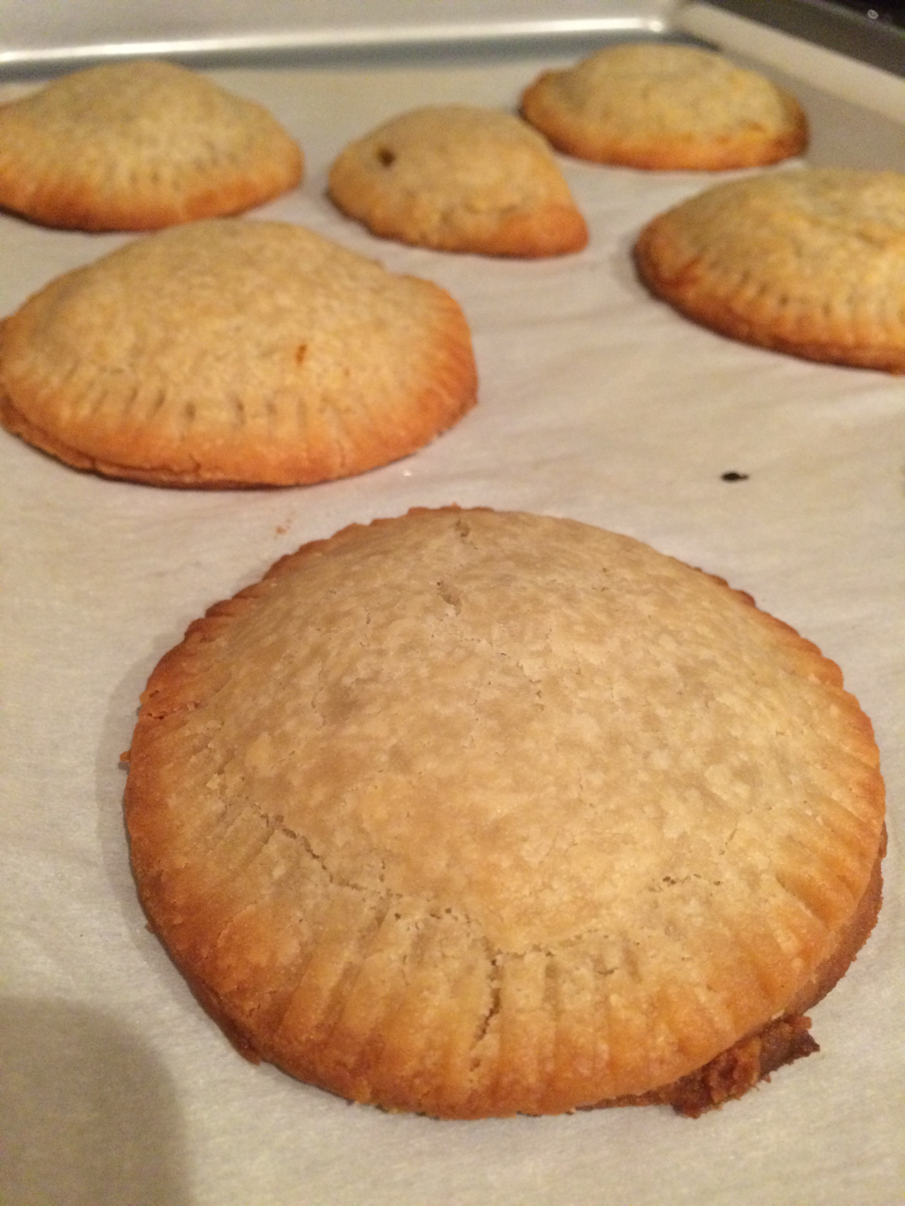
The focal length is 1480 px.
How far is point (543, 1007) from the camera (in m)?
0.201
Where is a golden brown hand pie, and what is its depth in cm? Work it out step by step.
Pixel: (506, 821)
Edges: (132, 773), (874, 869)
Apparent span = √((874 − 132)² + (869 − 773)²) = 748 px
True span ≈ 10.8 cm
Depth = focal length × true span / apparent span = 1480 × 10.8 / 748 = 21.4 cm
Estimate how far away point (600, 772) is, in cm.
21.2
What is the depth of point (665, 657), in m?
0.229
